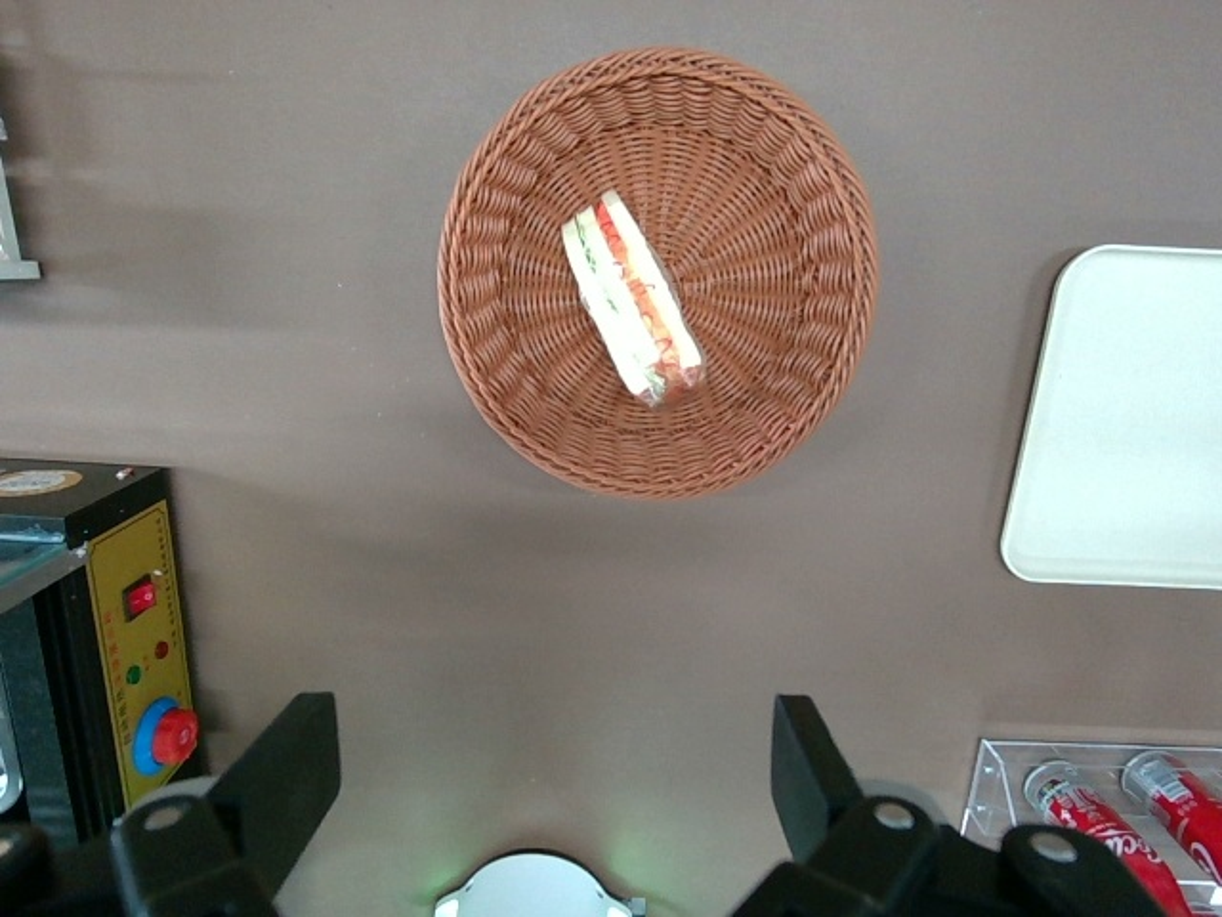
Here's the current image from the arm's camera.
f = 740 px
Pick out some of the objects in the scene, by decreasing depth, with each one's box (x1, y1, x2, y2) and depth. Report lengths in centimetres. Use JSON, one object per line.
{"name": "clear plastic container", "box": [960, 739, 1222, 915], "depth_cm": 67.6}
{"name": "red soda can", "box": [1023, 760, 1191, 917], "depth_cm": 64.4}
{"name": "red soda can", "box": [1123, 751, 1222, 885], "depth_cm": 63.3}
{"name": "white tray", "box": [1001, 245, 1222, 588], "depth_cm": 58.5}
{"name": "brown wicker basket", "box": [439, 48, 876, 499], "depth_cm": 52.0}
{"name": "black yellow machine", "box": [0, 458, 202, 848], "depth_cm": 51.0}
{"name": "wrapped sandwich", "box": [561, 191, 705, 407], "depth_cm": 45.6}

